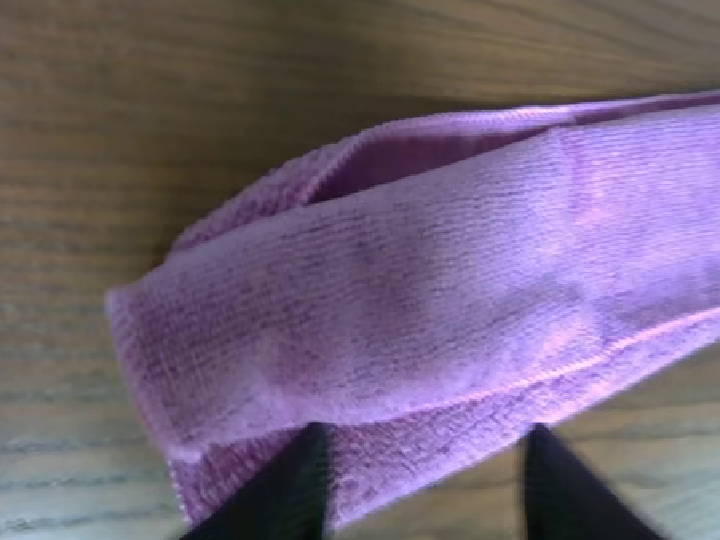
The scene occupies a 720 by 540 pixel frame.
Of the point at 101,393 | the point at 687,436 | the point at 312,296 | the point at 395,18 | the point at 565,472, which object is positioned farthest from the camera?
the point at 687,436

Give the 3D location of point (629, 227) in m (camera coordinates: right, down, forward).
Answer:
(0.098, -0.015, 0.178)

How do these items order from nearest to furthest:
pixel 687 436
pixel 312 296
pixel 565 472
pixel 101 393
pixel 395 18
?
pixel 565 472
pixel 312 296
pixel 101 393
pixel 395 18
pixel 687 436

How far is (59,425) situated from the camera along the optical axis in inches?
5.68

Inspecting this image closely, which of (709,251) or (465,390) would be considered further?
(709,251)

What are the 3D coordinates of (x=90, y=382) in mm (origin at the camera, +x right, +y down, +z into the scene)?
(-71, 30, 147)

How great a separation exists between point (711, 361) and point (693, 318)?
4.7cm

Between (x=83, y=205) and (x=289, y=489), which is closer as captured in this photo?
(x=289, y=489)

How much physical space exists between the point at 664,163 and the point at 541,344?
0.295 ft

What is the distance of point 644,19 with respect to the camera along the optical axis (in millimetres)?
214

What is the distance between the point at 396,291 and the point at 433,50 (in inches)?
3.85

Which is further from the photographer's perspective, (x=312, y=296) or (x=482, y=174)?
(x=482, y=174)

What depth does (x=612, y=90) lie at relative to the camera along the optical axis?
20.7 centimetres

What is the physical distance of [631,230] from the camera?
179mm

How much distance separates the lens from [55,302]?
145 mm

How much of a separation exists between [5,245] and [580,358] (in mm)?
170

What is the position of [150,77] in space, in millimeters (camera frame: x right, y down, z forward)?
(-58, -55, 154)

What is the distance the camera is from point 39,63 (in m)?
0.15

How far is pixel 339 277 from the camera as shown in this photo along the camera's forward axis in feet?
0.42

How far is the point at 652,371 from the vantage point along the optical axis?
0.647 feet

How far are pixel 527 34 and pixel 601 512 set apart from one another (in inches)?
7.29

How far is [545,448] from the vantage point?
0.08m

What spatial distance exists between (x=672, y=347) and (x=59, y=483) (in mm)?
212
